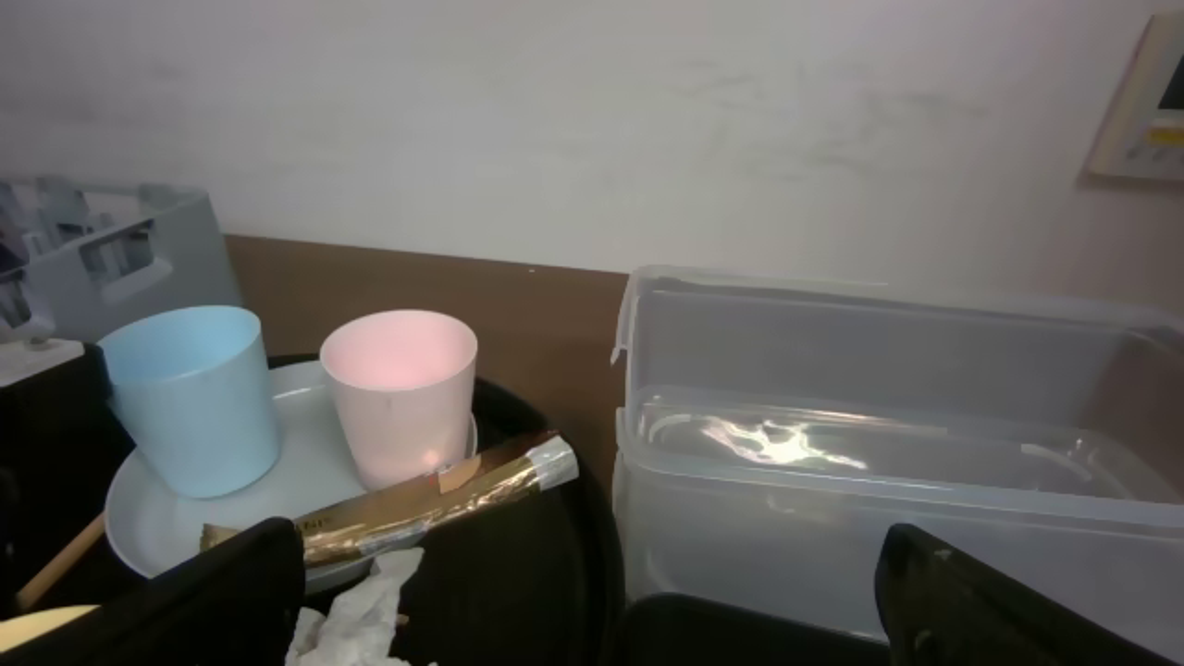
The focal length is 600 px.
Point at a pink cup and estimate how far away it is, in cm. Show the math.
Position in the image: (400, 354)
Opposite edges: (386, 313), (437, 468)
Size in the image = sqrt((437 - 386)^2 + (468 - 313)^2) = 163 px
True size: about 8.9 cm
Depth = focal length * true size / size in the image = 600 * 8.9 / 163 = 32.8 cm
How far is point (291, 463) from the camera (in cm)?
34.6
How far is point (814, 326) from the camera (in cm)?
38.2
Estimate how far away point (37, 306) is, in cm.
36.4
